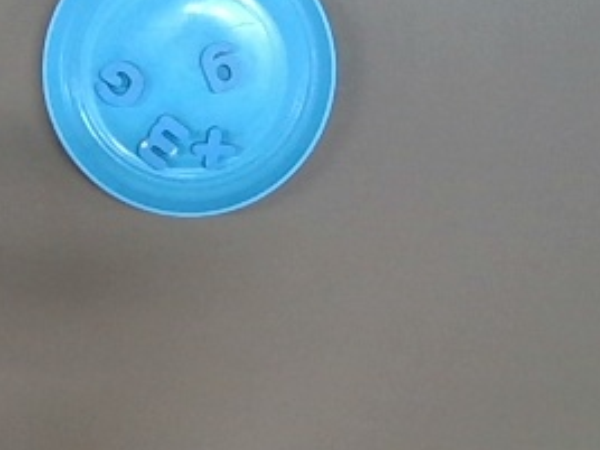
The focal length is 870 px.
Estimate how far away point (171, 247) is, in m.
0.630
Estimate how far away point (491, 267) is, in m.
0.624
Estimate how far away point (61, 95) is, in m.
0.594
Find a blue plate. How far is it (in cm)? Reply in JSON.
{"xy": [186, 75], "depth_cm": 60.3}
